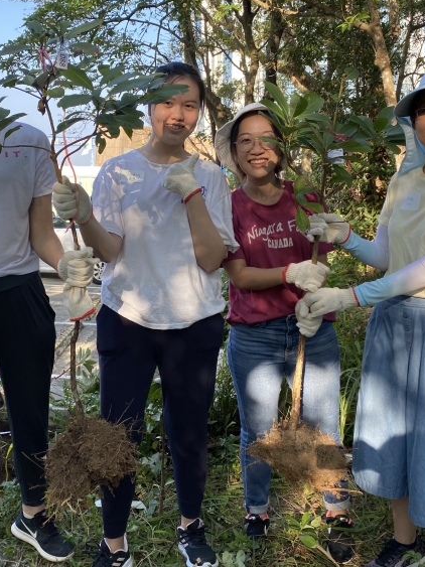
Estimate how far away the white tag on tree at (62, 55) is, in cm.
147.1
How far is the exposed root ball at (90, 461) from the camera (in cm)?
160.4
